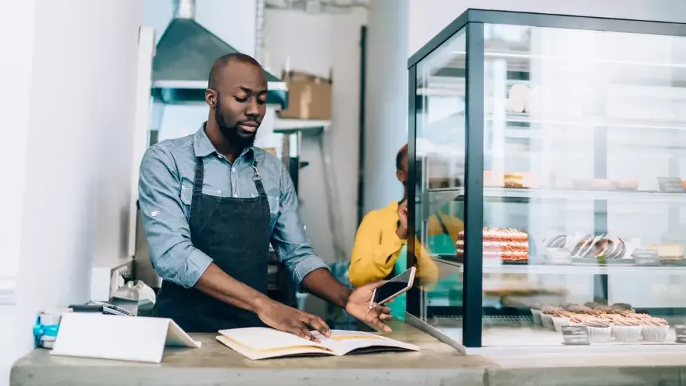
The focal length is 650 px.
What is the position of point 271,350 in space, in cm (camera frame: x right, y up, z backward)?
(-18, -39, -162)

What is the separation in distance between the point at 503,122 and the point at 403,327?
0.77 metres

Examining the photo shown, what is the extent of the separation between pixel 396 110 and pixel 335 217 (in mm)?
1477

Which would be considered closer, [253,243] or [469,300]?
[469,300]

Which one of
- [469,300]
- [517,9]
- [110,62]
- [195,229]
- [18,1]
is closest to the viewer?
[18,1]

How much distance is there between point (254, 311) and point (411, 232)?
2.58 ft

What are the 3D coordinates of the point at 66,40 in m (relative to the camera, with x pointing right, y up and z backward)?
(-0.79, 0.43, -1.85)

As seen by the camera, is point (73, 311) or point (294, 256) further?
point (294, 256)

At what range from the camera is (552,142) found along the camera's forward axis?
246cm

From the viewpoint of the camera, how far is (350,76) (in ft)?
19.5

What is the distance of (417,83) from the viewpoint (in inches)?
95.5

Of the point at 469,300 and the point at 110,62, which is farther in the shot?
the point at 110,62

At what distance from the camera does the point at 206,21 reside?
15.2 feet

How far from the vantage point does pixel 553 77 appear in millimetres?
2322

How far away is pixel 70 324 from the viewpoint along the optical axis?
1606 millimetres

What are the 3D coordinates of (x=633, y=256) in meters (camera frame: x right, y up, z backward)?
(1.04, -0.23, -2.34)

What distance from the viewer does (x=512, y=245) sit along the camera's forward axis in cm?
210

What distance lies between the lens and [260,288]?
227cm

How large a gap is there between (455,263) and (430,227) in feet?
1.26

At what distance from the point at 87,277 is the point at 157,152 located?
575 millimetres

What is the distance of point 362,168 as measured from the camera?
5875 mm

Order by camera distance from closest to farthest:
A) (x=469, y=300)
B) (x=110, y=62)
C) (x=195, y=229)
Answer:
(x=469, y=300) < (x=195, y=229) < (x=110, y=62)

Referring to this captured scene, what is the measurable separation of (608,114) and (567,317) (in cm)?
83
